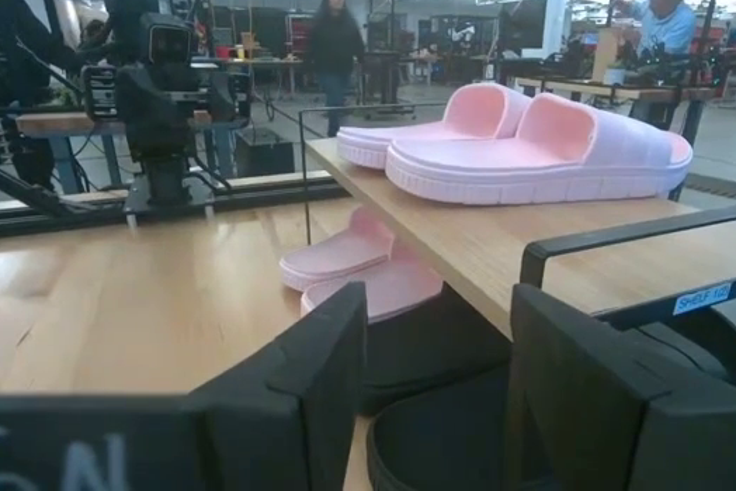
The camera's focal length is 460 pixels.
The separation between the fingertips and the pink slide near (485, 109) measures 0.330 m.
